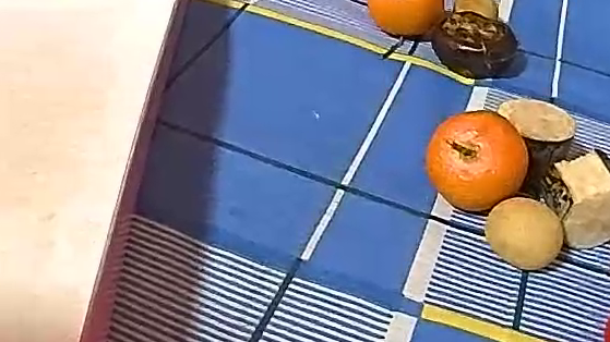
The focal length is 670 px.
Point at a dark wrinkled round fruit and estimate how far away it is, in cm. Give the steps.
Position in the image: (476, 43)
Endpoints: (435, 29), (513, 59)
Span in the image = √((513 - 435)² + (59 - 29)²) = 84 px
Physical span ≈ 4.4 cm
Depth = focal length × physical span / span in the image = 670 × 4.4 / 84 = 35.1 cm
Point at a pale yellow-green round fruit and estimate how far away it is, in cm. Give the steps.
Position in the image: (523, 231)
Endpoints: (487, 215), (561, 252)
Span in the image = √((561 - 487)² + (252 - 215)²) = 83 px
Physical span ≈ 3.1 cm
Depth = focal length × physical span / span in the image = 670 × 3.1 / 83 = 25.0 cm
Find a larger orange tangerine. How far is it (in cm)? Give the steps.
Position in the image: (476, 160)
Endpoints: (433, 185), (519, 134)
Span in the image = √((519 - 433)² + (185 - 134)²) = 100 px
Physical span ≈ 3.8 cm
Depth = focal length × physical span / span in the image = 670 × 3.8 / 100 = 25.5 cm
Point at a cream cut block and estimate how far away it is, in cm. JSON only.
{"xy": [590, 192], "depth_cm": 24.4}
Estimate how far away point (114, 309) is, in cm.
20.4
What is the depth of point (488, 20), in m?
0.35
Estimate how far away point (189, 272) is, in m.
0.22
